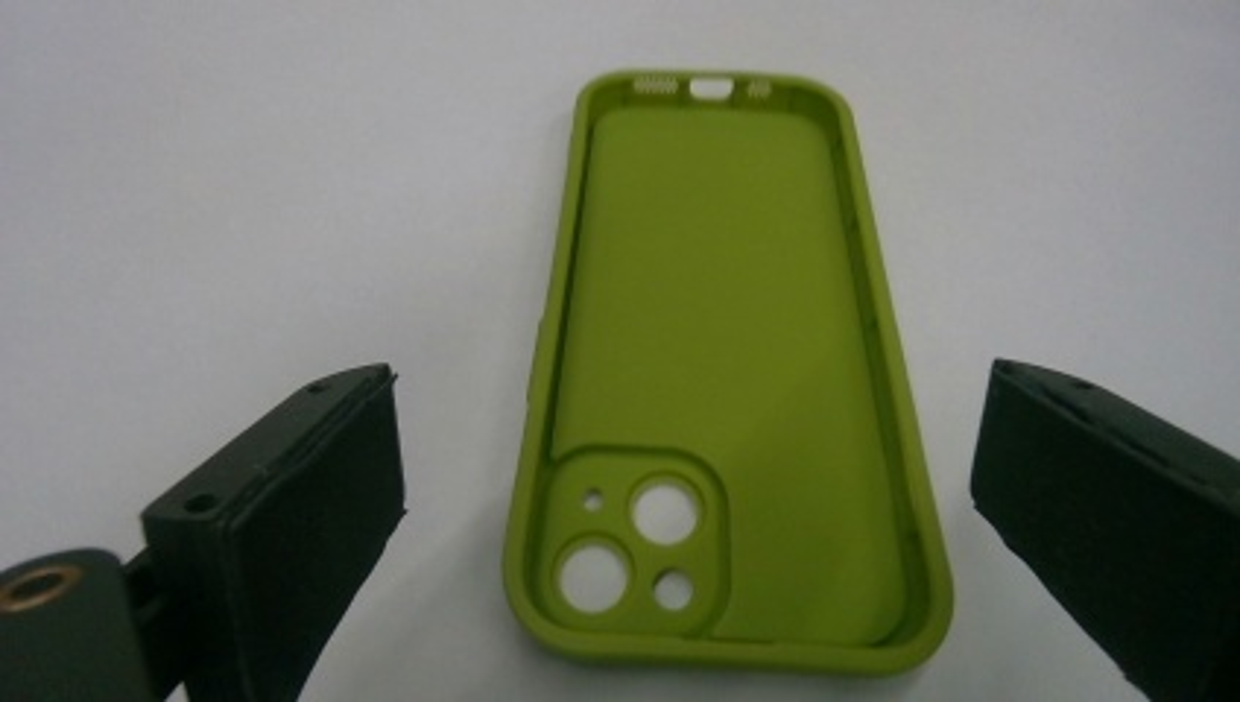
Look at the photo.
I'm about to grab the flat green silicone phone case at pixel <726, 364>. How wide is it in centimetres? Just the number. Answer: 8
